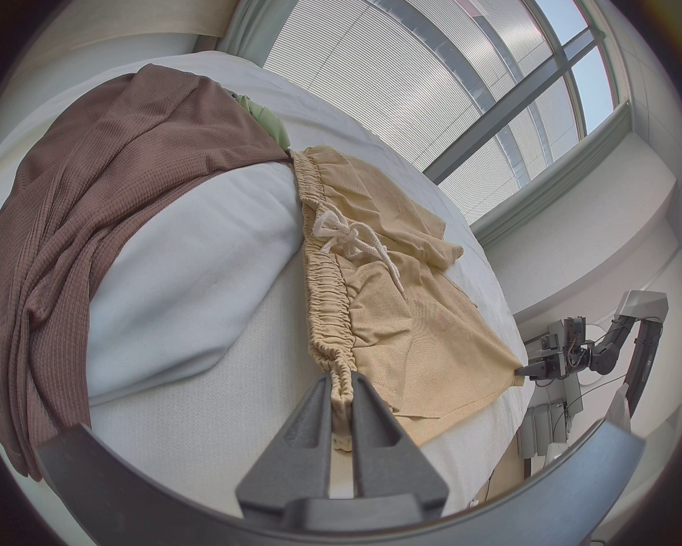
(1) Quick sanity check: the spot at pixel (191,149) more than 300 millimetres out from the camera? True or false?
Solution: False.
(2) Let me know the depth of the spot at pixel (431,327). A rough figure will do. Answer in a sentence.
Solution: The spot at pixel (431,327) lies at roughly 24 centimetres from the camera.
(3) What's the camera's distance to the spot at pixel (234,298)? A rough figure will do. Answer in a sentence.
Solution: Relative to the camera, the spot at pixel (234,298) sits at a depth of 12 centimetres.
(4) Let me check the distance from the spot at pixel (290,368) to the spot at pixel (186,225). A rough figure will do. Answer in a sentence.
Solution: Going straight from the spot at pixel (290,368) to the spot at pixel (186,225) covers 12 centimetres.
